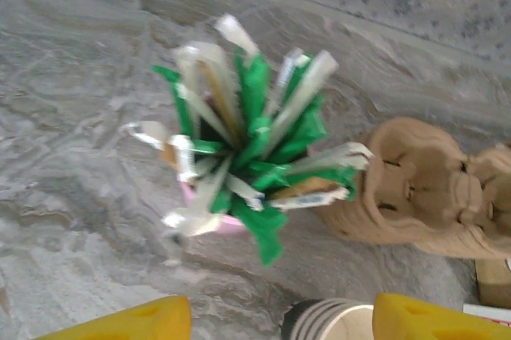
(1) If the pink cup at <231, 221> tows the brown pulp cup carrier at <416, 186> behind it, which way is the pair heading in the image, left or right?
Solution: left
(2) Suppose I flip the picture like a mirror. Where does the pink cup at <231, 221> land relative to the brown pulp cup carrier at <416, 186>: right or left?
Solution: right
